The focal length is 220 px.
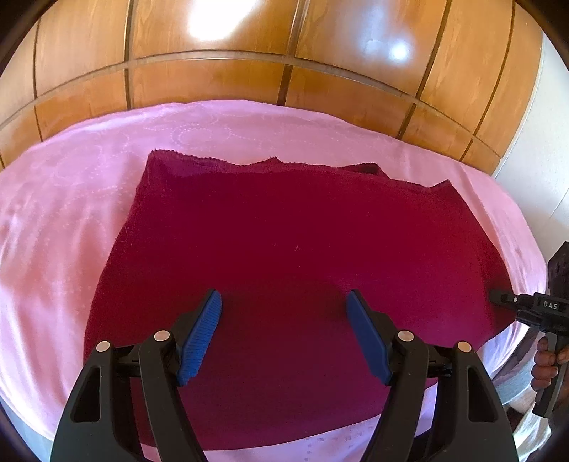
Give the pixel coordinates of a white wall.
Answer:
(533, 160)

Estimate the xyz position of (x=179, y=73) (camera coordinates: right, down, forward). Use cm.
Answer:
(-24.8, -38.0, 36.1)

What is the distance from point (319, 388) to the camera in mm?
103

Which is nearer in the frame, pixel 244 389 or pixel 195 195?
pixel 244 389

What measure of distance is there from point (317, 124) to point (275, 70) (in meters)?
0.175

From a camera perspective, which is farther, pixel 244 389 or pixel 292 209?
pixel 292 209

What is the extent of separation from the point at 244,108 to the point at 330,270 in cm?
41.3

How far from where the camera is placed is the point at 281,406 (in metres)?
0.094

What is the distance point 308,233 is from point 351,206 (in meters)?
0.052

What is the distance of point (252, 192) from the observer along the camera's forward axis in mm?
180

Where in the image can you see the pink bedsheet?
(64,220)

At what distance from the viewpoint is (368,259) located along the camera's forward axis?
0.528 ft

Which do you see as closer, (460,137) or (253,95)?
(253,95)

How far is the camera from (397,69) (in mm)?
410

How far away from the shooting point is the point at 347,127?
18.52 inches

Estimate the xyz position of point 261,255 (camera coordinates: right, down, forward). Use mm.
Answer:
(-16, 13, 150)

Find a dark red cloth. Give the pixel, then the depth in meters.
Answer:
(295, 231), 0.165 meters

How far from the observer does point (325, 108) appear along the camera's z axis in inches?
19.65

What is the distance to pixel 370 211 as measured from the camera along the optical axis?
0.186 metres

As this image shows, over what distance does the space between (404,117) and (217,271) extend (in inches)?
27.39
